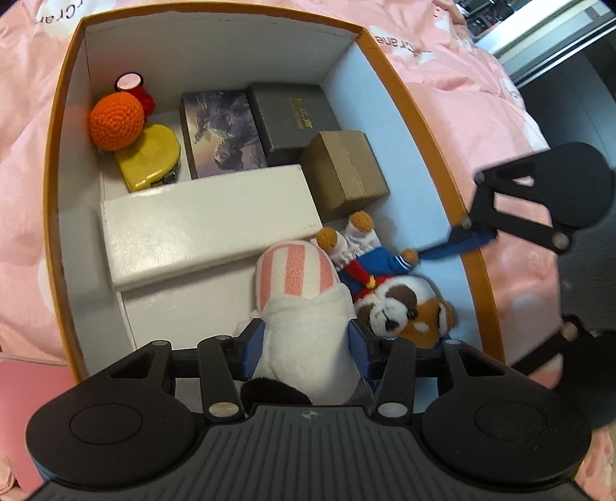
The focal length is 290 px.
Operator: Identify the one closer to the camera: the spot at [476, 440] or the spot at [493, 229].
Robot: the spot at [476, 440]
Operator: Please identify which of the spot at [230, 127] and the spot at [149, 219] is nearest the camera.
Robot: the spot at [149, 219]
Operator: Which one is more in the foreground, the spot at [139, 195] or the spot at [481, 137]?
Robot: the spot at [139, 195]
Operator: Determine whether the spot at [459, 267] is located at a distance greater than 7.1 centimetres from the camera. (yes/no)
Robot: yes
Operator: What is the true 3D distance from the spot at [481, 137] to the spot at [493, 229]? Answer in cm. No need to be exact. Spell it out.
Robot: fifteen centimetres
